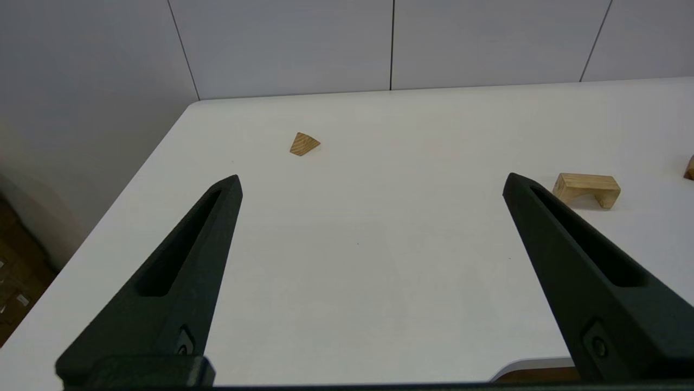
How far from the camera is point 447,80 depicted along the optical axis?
0.708 meters

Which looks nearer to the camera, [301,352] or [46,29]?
[301,352]

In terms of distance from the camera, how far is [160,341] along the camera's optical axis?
0.064 m

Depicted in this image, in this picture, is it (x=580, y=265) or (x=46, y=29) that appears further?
(x=46, y=29)

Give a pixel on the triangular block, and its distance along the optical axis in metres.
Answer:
(303, 143), 0.537 metres

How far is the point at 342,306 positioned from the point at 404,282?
6.7 centimetres

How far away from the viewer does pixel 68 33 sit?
63.8cm

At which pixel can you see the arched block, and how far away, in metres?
[587, 189], 0.406 metres

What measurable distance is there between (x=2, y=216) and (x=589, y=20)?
57.01 inches

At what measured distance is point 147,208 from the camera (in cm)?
44.8

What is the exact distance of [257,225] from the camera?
1.373ft

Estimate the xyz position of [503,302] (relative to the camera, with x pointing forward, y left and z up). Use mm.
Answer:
(326, -142, -96)

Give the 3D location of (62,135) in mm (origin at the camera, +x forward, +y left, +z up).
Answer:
(775, 650, 145)

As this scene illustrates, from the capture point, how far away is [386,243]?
15.29 inches

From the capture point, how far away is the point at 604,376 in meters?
0.075

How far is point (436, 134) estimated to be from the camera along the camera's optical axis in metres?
0.570

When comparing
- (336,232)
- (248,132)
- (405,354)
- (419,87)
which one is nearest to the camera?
(405,354)

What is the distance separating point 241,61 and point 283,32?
103 mm

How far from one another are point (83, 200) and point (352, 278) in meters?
0.887
